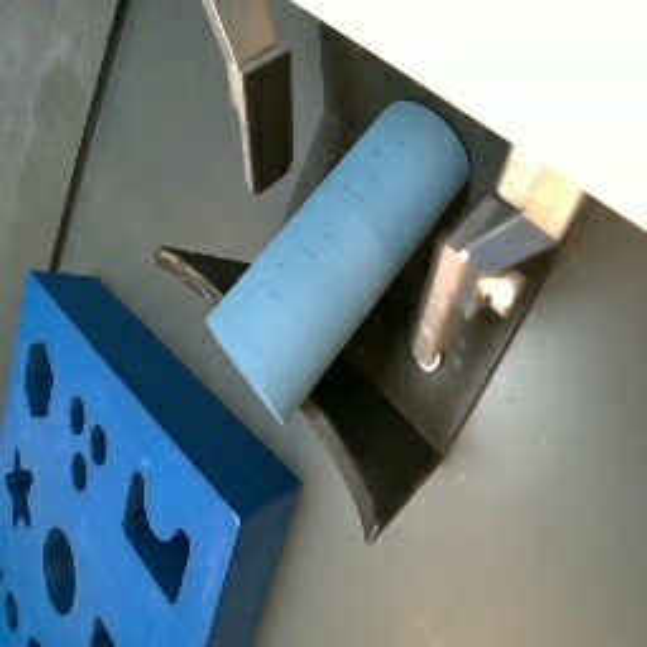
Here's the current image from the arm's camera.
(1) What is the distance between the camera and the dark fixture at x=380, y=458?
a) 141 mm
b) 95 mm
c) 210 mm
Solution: a
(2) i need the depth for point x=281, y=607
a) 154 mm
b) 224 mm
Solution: b
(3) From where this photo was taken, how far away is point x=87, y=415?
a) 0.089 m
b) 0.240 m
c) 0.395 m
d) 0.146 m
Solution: b
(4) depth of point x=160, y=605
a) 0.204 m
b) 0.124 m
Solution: a
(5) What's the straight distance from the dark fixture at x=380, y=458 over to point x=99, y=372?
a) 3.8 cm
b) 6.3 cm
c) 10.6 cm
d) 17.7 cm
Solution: d
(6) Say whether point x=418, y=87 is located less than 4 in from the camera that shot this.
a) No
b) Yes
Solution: a
